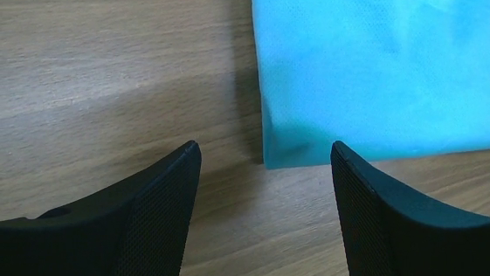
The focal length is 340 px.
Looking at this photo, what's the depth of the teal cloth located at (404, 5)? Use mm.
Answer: 188 millimetres
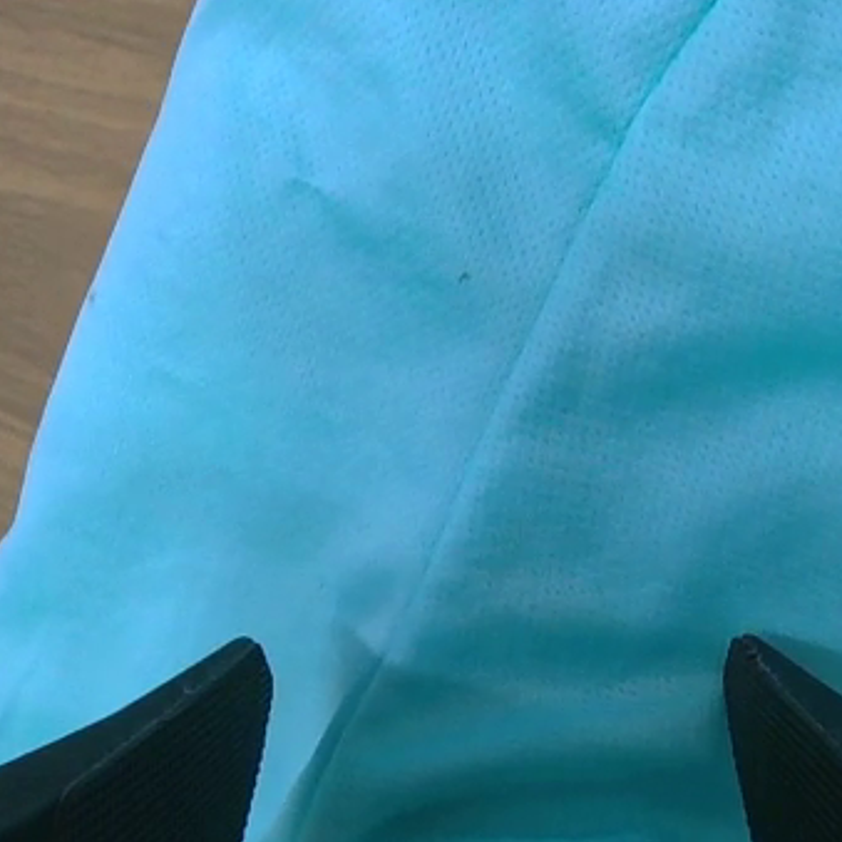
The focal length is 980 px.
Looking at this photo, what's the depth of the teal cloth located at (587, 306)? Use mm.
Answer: 151 millimetres
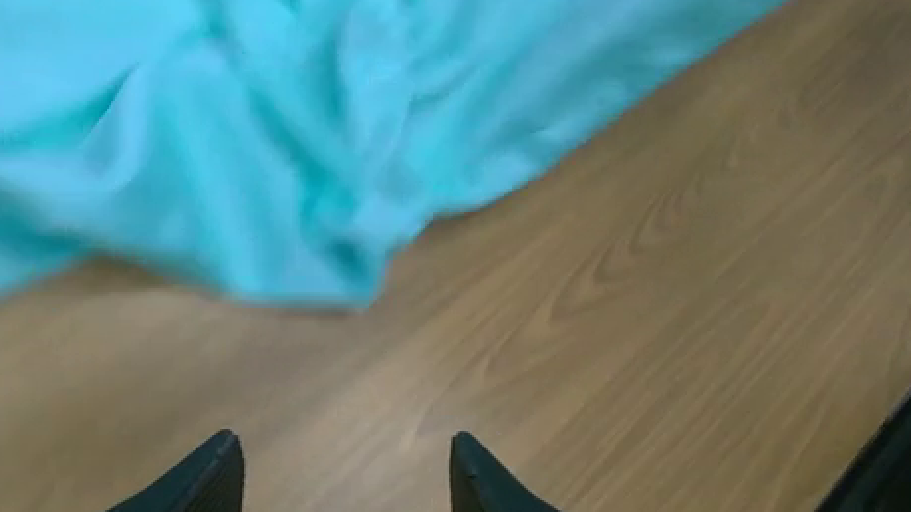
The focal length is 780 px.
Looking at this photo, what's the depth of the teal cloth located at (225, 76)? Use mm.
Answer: 297 millimetres
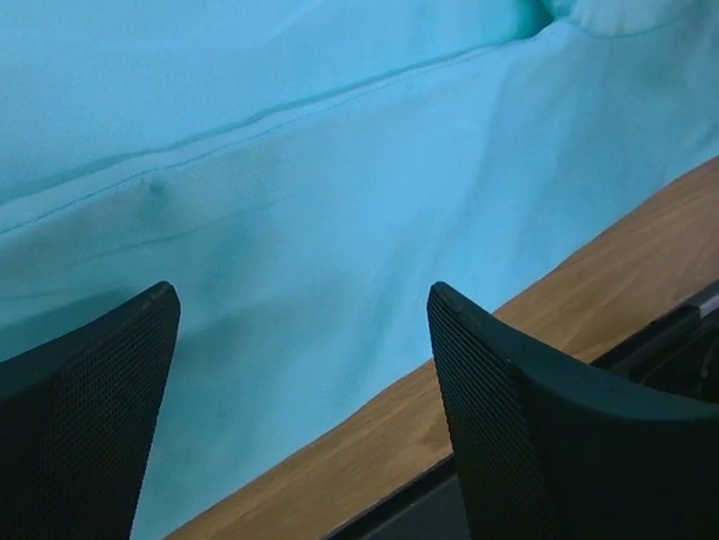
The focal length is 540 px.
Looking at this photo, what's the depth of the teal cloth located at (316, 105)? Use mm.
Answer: 195 millimetres
